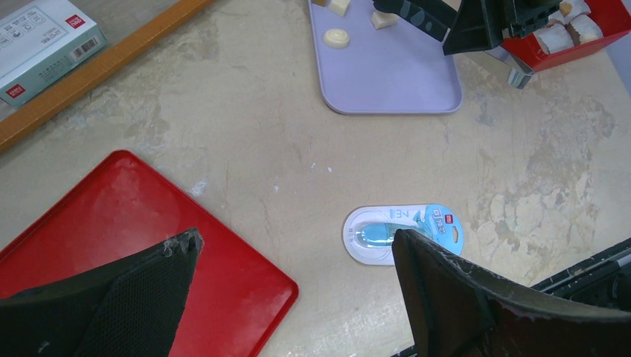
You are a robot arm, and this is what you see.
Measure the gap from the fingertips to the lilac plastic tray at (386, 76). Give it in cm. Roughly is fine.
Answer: Approx. 37 cm
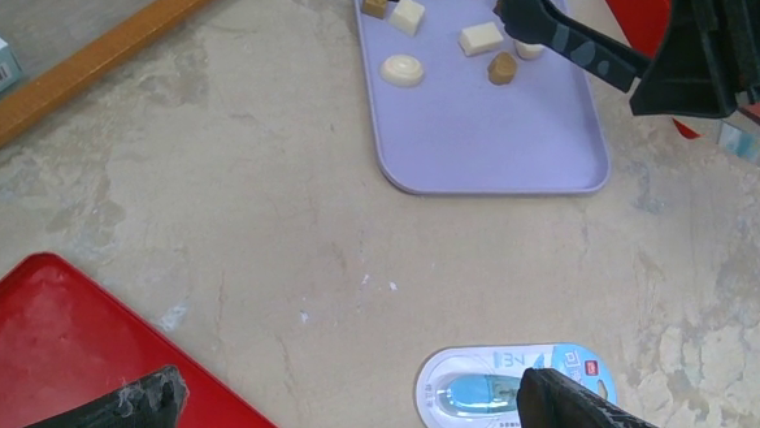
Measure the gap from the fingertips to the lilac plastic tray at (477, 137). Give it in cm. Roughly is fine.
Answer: Approx. 37 cm
